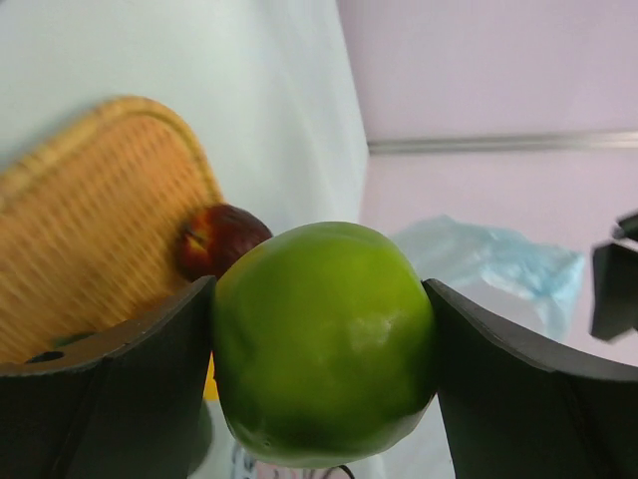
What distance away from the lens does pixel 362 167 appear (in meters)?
0.928

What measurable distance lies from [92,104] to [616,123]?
0.987 metres

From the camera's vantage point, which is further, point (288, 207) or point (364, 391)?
point (288, 207)

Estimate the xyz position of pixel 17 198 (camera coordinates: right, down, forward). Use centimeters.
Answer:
(-12.7, -1.8, 16.0)

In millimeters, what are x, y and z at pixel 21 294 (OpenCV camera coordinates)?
(-132, 23, 168)

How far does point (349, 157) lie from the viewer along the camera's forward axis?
800 millimetres

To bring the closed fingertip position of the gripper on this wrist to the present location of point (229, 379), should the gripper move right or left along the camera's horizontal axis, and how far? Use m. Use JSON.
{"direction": "left", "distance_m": 0.024}

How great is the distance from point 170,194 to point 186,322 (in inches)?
6.57

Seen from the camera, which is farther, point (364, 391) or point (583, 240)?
point (583, 240)

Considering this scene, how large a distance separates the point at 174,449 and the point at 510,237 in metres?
0.213

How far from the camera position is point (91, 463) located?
0.236 ft

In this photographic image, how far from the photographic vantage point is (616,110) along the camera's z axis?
79.8cm

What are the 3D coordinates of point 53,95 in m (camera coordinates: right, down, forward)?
(-0.135, -0.074, 0.193)

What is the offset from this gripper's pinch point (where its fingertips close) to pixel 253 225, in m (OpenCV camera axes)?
(-0.047, -0.029, 0.123)

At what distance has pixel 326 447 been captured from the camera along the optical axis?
10.1 centimetres

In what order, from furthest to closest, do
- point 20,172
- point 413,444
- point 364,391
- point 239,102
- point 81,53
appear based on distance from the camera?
point 413,444
point 239,102
point 81,53
point 20,172
point 364,391

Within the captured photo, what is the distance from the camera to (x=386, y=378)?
10.2cm

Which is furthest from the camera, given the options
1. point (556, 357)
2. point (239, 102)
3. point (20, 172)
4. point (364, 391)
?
point (239, 102)

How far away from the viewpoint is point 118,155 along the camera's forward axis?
214mm

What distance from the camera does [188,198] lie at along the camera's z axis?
0.899 ft

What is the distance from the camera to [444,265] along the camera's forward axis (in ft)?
0.826

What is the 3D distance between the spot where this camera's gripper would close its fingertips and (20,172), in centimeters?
13.2

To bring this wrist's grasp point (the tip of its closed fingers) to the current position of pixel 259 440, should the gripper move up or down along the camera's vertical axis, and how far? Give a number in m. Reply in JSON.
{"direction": "down", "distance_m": 0.036}

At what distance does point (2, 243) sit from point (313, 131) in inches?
18.28

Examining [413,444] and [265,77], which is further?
[413,444]

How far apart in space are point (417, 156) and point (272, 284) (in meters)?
0.929

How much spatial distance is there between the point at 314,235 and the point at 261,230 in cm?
16.4
